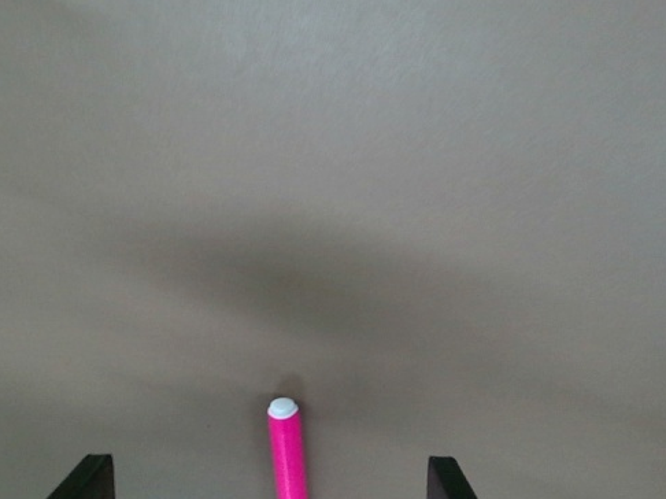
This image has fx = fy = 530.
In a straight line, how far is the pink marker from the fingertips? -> Around 106 mm, I'd say.
